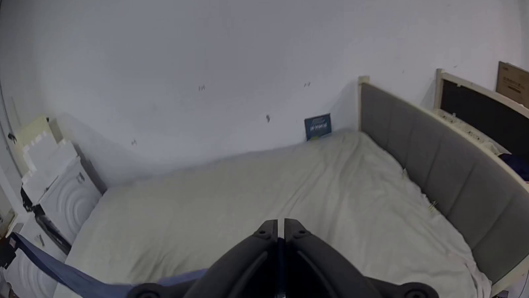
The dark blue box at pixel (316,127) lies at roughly 125.1 cm from the camera.
